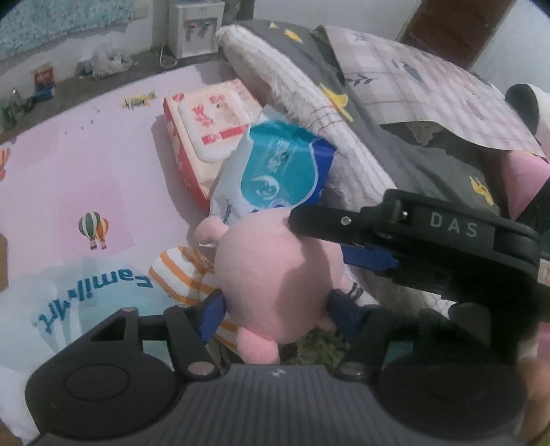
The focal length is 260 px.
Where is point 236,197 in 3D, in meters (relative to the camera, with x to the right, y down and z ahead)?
(-0.034, -0.029, 0.208)

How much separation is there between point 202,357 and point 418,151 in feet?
1.242

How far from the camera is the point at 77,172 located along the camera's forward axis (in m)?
0.255

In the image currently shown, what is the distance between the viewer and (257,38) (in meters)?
0.311

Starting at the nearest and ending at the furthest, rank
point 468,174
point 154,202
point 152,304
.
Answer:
1. point 152,304
2. point 154,202
3. point 468,174

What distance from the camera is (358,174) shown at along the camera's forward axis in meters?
0.235

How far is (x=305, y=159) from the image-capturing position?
0.705 feet

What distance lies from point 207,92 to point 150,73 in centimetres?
120.4

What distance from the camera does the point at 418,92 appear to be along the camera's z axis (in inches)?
13.09

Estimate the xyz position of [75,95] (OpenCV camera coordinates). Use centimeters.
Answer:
(-109.4, -74.4, 92.4)

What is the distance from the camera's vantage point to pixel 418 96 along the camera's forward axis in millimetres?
326

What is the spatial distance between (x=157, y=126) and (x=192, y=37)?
4.009ft

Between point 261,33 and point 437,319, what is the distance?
43.5cm

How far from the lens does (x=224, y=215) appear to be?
21.2 centimetres

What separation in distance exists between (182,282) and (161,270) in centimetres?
2.1

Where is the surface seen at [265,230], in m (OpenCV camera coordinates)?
(-0.006, -0.001, 0.132)

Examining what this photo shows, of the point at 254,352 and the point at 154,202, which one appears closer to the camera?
the point at 254,352

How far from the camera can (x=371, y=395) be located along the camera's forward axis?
0.050 meters

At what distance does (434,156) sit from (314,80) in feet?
0.720

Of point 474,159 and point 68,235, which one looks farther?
point 474,159

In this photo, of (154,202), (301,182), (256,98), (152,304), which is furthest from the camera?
(256,98)

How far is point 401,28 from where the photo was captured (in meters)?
1.671

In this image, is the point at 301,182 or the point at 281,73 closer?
the point at 301,182
